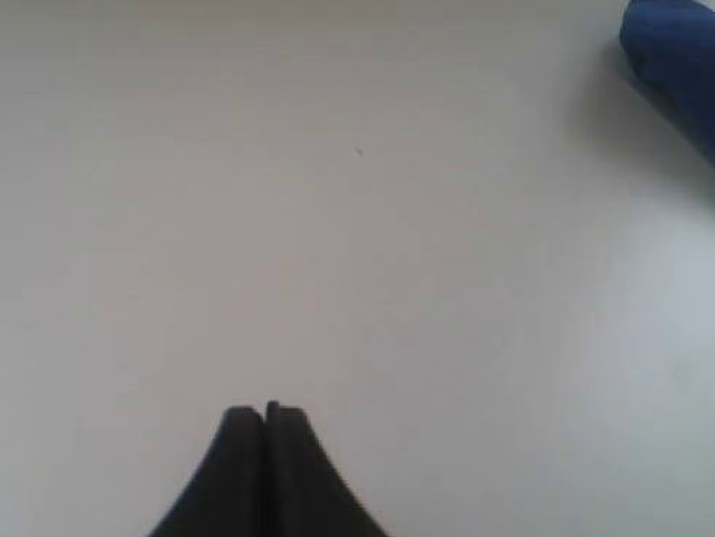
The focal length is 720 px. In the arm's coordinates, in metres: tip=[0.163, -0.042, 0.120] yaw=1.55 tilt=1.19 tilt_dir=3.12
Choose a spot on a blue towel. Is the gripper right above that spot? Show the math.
Blue towel: pixel (677, 49)
Where the gripper would land: below the image
Offset right in the image ≈ 0.242 m
Offset up in the image ≈ 0.327 m
Image right, in the arm's axes = (cos(yaw), sin(yaw)) = (cos(1.55), sin(1.55)) = (0.021, 1.000)
Image up, in the arm's axes = (-sin(yaw), cos(yaw)) = (-1.000, 0.021)
Move = offset right × image right + offset up × image up = 0.242 × (0.021, 1.000) + 0.327 × (-1.000, 0.021) = (-0.322, 0.249) m
New position = tip + move = (0.163, -0.042) + (-0.322, 0.249) = (-0.159, 0.207) m
Length of the move = √((-0.322)² + 0.249²) = 0.407 m
Lined up (within 0.02 m)? 0.407 ≥ 0.02, so no
